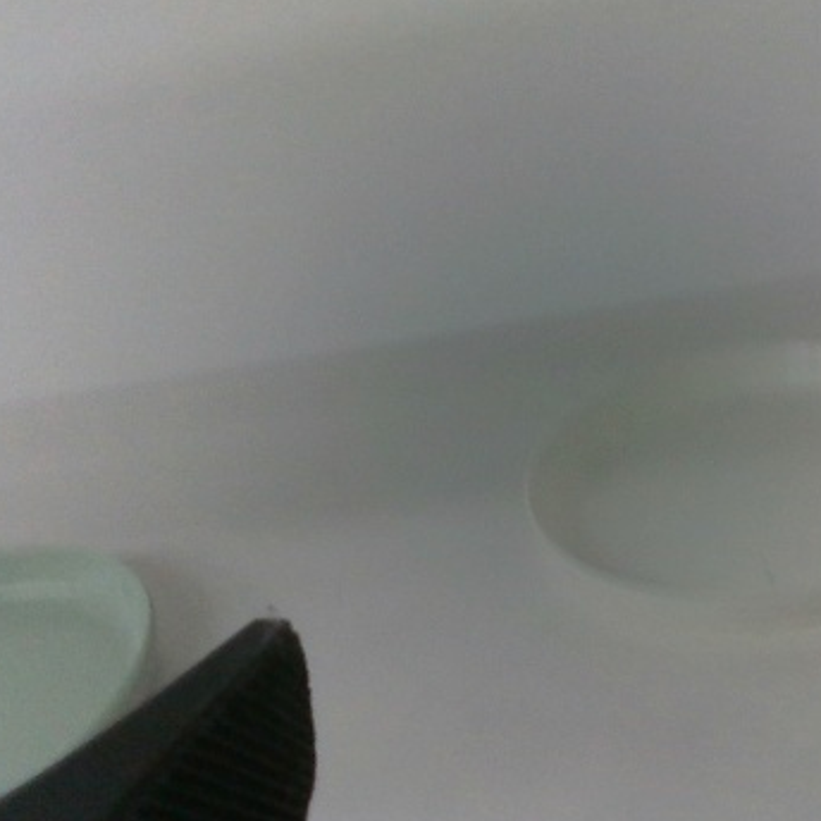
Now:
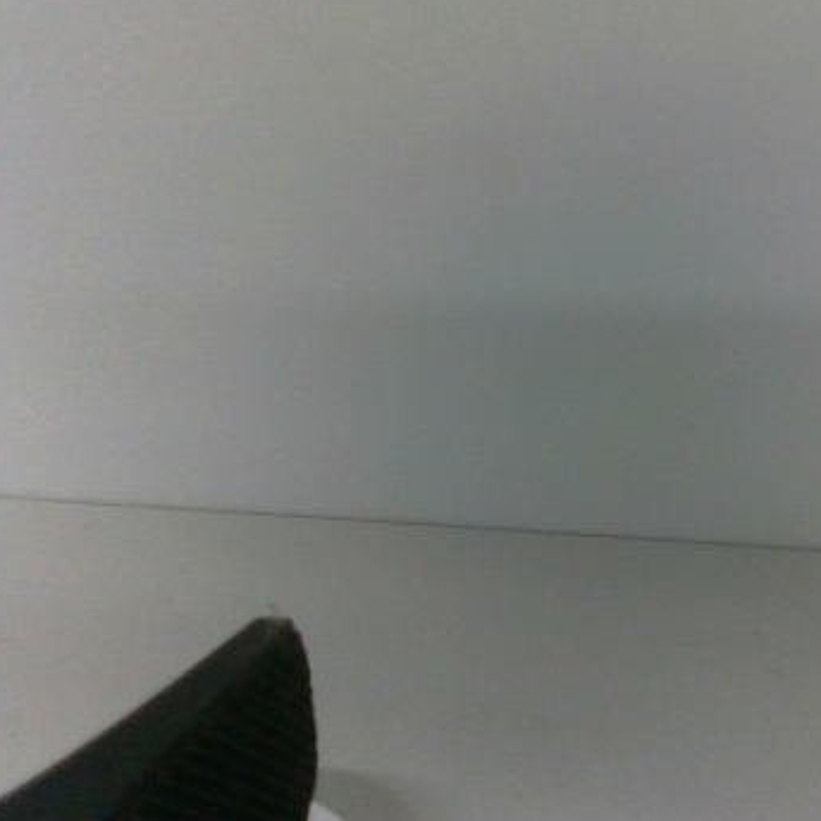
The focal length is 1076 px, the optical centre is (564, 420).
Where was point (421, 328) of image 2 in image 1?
[149, 106]
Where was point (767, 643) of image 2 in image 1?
[555, 370]
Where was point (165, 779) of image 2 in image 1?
on the gripper
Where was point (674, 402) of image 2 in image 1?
[420, 145]
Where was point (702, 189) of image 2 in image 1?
out of view
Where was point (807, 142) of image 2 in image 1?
out of view
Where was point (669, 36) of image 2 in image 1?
out of view
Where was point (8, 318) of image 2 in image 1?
out of view
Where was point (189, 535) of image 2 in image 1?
out of view
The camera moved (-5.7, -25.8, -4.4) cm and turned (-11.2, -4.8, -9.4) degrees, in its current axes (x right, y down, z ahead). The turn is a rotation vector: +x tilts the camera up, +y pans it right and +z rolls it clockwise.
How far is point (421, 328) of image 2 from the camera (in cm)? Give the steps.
Match in image 1: (149, 106)
Lens distortion: small
Without the rotation = (149, 106) rotated by (11.2, 4.8, 9.4) degrees = (296, -188)
Shift in y = -188 − 328 = -516 px
Pixels from centre = -188 − 420 = -608 px
Depth = (focal length × move down − pixels from centre × move ahead) / shift = (1076 × (-25.8) − (-608) × (-4.4)) / (-516) = (-27760.8 − 2675.2) / (-516) = -30436 / (-516) = 59.0 cm
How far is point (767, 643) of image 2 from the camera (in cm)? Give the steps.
Match in image 1: (555, 370)
Lens distortion: small
Without the rotation = (555, 370) rotated by (11.2, 4.8, 9.4) degrees = (672, 162)
Shift in y = 162 − 643 = -481 px
Pixels from centre = 162 − 420 = -258 px
Depth = (focal length × move down − pixels from centre × move ahead) / shift = (1076 × (-25.8) − (-258) × (-4.4)) / (-481) = (-27760.8 − 1135.2) / (-481) = -28896 / (-481) = 60.1 cm
